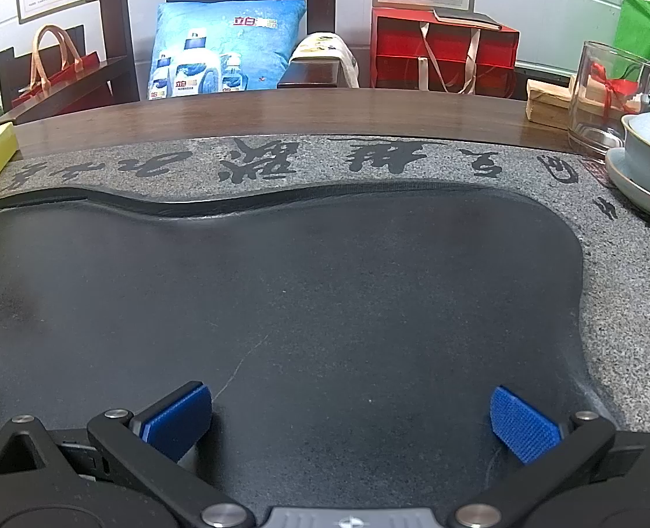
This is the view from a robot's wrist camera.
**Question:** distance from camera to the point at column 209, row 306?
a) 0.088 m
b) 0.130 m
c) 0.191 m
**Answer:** c

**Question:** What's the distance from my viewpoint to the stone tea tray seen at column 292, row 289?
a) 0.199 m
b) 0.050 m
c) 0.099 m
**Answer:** a

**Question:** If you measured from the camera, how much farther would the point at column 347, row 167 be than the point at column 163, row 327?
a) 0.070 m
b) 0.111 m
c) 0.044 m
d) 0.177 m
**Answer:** b

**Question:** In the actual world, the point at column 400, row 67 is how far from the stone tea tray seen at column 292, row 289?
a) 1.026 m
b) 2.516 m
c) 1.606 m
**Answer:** a

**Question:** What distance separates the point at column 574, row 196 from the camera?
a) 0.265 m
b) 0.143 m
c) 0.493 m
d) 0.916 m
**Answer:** a

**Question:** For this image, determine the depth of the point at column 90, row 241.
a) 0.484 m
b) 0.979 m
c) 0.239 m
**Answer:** c

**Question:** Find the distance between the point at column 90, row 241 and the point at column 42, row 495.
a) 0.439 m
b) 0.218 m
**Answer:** b

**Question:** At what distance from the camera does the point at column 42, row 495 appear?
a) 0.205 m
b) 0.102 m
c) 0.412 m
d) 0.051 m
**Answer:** d

